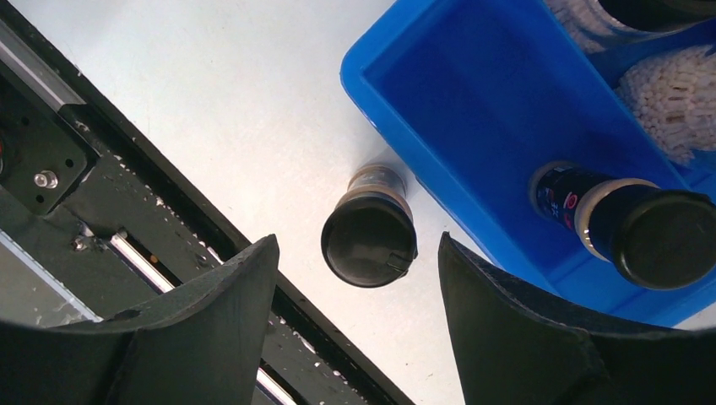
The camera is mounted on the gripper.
<question>Going by depth from the camera, is the point at (420, 181) the nearer one relative to the point at (397, 81)? Answer yes or no.</question>
<answer>Yes.</answer>
<question>What is the direct line distance between the point at (397, 81) and the point at (17, 174) in inches?</question>
<answer>About 11.2 inches.</answer>
<question>What's the distance to the point at (264, 137) from the camera position in inches?</question>
<answer>About 10.0 inches.</answer>
